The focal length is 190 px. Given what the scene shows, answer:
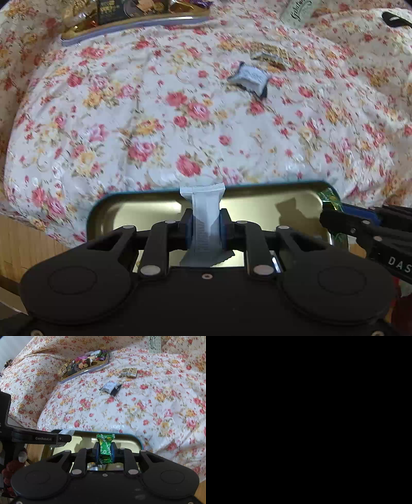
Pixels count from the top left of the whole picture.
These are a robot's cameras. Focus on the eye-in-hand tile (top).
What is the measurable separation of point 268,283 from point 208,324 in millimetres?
25

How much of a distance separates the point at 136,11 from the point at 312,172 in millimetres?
395

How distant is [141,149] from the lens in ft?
0.691

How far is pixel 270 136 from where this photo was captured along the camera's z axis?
0.242 meters

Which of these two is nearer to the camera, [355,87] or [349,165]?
[349,165]

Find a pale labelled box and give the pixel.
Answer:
[295,11]

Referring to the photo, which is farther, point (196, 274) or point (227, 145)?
point (227, 145)

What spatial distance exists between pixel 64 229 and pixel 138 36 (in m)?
0.330

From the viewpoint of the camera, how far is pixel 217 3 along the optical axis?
1.136 feet

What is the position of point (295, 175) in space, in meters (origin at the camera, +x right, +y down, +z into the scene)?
(0.111, 0.009, 0.228)

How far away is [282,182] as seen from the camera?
0.684 feet

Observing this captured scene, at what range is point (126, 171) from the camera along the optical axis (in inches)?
7.85

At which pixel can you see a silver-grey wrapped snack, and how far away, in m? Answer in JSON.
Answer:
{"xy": [248, 77], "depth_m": 0.237}

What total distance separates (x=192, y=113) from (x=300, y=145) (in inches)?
5.94

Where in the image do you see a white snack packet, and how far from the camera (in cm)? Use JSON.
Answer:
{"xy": [203, 207], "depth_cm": 15.0}

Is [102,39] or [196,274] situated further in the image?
[102,39]

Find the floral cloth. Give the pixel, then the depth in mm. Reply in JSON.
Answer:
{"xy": [154, 116], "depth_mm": 226}

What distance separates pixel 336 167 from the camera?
0.794ft

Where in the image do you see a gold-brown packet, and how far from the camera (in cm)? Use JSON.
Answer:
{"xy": [270, 55], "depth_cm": 27.1}

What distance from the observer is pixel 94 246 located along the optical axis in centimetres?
7.3

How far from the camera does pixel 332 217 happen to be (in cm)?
13.9

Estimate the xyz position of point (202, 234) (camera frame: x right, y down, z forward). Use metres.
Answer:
(-0.004, 0.048, 0.133)
